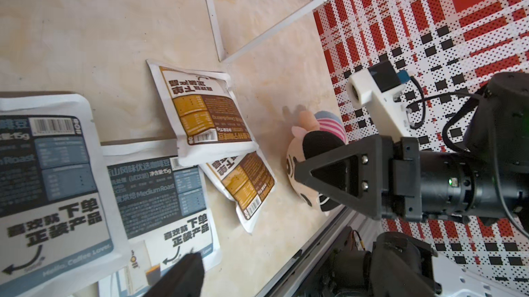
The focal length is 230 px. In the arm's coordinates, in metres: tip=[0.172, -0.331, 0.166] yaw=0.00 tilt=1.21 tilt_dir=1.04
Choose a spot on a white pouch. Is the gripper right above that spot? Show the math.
White pouch: at (40, 236)
Where the gripper would land: (132, 262)
Error right in the picture ≈ -0.057 m
Error up in the picture ≈ 0.013 m
Picture right, in the arm's axes = (cos(yaw), sin(yaw)) = (cos(0.00), sin(0.00)) = (1.000, 0.000)
Picture up, in the arm's axes = (-sin(yaw), cos(yaw)) = (0.000, 1.000)
Move = error right × picture right + error up × picture up = -0.057 × (1.000, 0.000) + 0.013 × (0.000, 1.000) = (-0.057, 0.013) m
Goal = tip + move = (0.172, -0.331) + (-0.057, 0.013) = (0.115, -0.318) m
Distance to move = √((-0.057)² + 0.013²) = 0.058 m
Lined up (within 0.02 m)? 0.058 ≥ 0.02, so no
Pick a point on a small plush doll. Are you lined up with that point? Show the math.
Small plush doll: at (319, 134)
Where the gripper would land: (132, 262)
Error right in the picture ≈ 0.183 m
Error up in the picture ≈ 0.153 m
Picture right, in the arm's axes = (cos(yaw), sin(yaw)) = (cos(0.00), sin(0.00)) = (1.000, 0.000)
Picture up, in the arm's axes = (-sin(yaw), cos(yaw)) = (0.000, 1.000)
Move = error right × picture right + error up × picture up = 0.183 × (1.000, 0.000) + 0.153 × (0.000, 1.000) = (0.183, 0.153) m
Goal = tip + move = (0.172, -0.331) + (0.183, 0.153) = (0.355, -0.178) m
Distance to move = √(0.183² + 0.153²) = 0.239 m
Lined up (within 0.02 m)? 0.239 ≥ 0.02, so no
